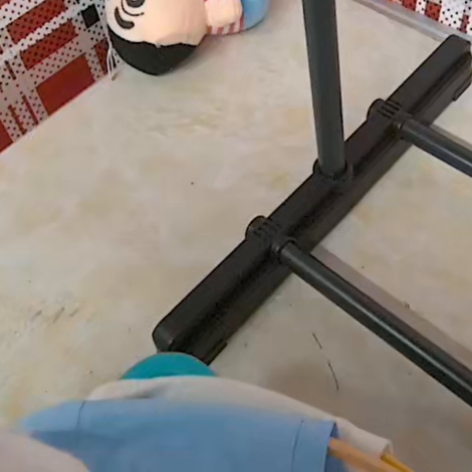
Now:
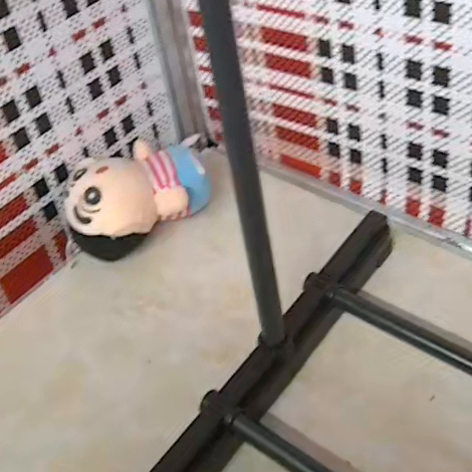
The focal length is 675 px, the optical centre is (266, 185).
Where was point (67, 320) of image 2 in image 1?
[108, 134]
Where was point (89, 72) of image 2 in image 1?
out of view
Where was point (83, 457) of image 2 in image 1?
[119, 274]
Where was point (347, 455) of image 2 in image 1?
[405, 297]
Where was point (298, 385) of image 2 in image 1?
[355, 219]
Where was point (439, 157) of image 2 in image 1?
out of view
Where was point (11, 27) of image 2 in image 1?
out of view
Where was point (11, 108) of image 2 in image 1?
out of view
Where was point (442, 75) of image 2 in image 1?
out of view
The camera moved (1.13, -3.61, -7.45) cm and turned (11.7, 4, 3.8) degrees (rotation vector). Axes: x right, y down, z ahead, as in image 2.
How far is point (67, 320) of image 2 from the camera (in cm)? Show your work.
Same point in image 1: (108, 134)
Lens distortion: small, but non-square pixels can throw off triangulation
Depth by eye: about 73.1 cm
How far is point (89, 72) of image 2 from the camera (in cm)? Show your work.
Same point in image 1: out of view, so can't triangulate
Depth by eye: about 81.1 cm
